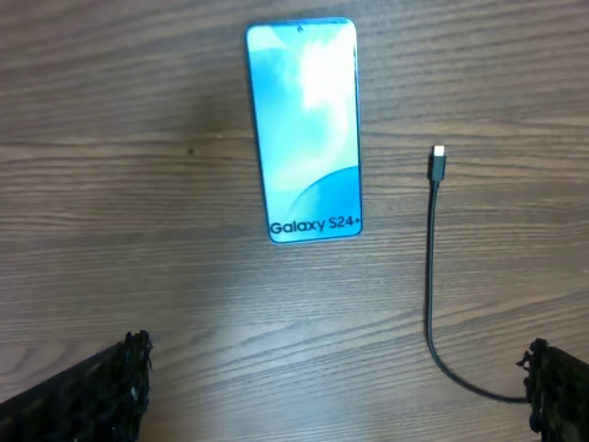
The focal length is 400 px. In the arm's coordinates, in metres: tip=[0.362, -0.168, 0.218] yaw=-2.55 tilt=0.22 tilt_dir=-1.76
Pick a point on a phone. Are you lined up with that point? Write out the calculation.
Phone: at (301, 49)
Going straight down, the gripper lands at: (295, 182)
Gap right in the picture ≈ 0.005 m
Gap up in the picture ≈ 0.092 m
Picture right, in the arm's axes = (cos(yaw), sin(yaw)) = (cos(-2.55), sin(-2.55)) = (-0.830, -0.558)
Picture up, in the arm's axes = (-sin(yaw), cos(yaw)) = (0.558, -0.830)
Move = gap right × picture right + gap up × picture up = 0.005 × (-0.830, -0.558) + 0.092 × (0.558, -0.830) = (0.047, -0.079) m
New position = tip + move = (0.362, -0.168) + (0.047, -0.079) = (0.409, -0.247) m
Distance to move = √(0.047² + (-0.079)²) = 0.092 m
Lined up (within 0.02 m)? 0.092 ≥ 0.02, so no
